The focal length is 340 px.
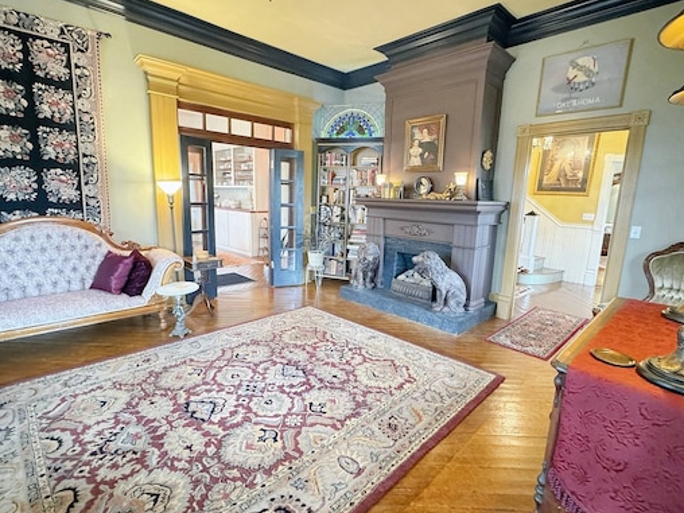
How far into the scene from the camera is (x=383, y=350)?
10.4 feet

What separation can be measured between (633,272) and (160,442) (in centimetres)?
410

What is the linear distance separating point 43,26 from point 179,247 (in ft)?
7.93

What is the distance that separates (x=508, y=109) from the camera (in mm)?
3901

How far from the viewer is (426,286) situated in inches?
163

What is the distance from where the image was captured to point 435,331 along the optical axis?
3.70 meters

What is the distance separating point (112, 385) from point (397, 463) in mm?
2067

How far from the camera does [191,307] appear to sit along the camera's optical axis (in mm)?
3863

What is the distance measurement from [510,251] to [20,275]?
5.04 metres

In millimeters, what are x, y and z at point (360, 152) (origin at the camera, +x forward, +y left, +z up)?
(5528, -292, 1668)

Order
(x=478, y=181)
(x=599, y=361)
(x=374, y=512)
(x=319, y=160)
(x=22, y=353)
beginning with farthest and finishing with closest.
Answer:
(x=319, y=160)
(x=478, y=181)
(x=22, y=353)
(x=374, y=512)
(x=599, y=361)

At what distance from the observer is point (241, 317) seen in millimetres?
3936

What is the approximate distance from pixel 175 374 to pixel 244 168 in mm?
6190

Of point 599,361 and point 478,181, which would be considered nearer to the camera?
point 599,361

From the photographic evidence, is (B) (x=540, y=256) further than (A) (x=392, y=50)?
Yes

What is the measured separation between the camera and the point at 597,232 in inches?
228

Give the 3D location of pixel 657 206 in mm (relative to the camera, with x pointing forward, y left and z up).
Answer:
(3092, -2820, 443)

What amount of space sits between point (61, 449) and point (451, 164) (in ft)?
13.7

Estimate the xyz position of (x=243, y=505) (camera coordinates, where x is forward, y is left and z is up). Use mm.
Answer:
(1559, 454, -1142)

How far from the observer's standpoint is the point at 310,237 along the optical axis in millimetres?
5620

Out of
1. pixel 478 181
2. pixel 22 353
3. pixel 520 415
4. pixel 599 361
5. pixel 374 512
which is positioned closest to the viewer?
pixel 599 361

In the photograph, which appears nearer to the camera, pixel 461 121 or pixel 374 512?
pixel 374 512

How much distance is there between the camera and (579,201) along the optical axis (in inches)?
236
